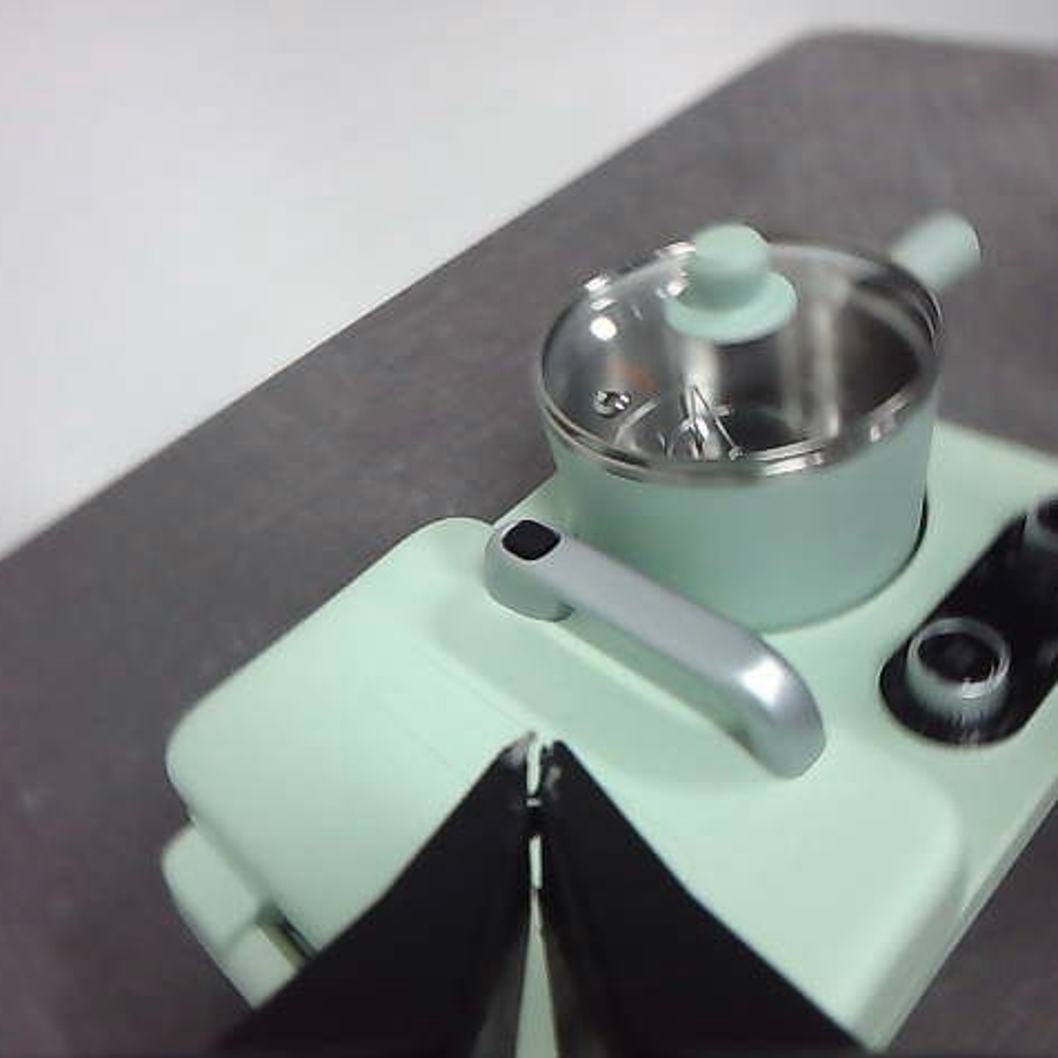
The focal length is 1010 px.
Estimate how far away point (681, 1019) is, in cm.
6.9
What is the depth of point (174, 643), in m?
0.56
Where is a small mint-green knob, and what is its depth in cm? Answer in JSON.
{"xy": [732, 301], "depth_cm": 37.4}
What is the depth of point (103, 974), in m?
0.42
